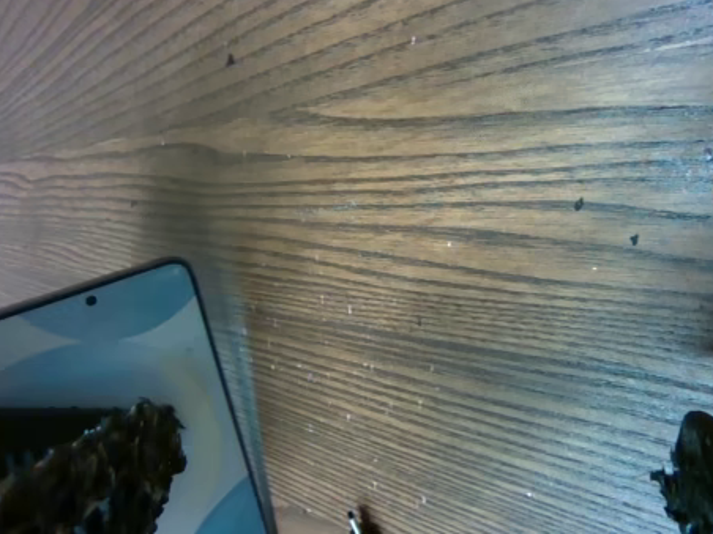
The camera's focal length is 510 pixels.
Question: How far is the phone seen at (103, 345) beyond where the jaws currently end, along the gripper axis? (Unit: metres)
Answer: 0.067

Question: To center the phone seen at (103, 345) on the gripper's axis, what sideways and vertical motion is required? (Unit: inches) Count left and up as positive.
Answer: (4.3, -1.1)

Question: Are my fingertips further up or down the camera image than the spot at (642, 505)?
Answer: up

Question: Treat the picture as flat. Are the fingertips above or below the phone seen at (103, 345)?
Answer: below

